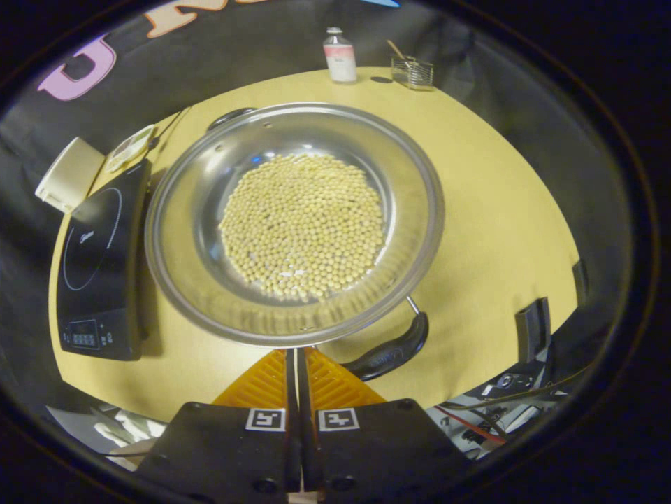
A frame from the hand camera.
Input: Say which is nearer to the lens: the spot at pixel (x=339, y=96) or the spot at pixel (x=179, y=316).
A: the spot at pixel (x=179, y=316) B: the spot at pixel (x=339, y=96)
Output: A
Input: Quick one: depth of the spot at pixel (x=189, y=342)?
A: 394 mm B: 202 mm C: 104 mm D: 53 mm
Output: B
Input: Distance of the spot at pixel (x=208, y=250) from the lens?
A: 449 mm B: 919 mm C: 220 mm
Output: C
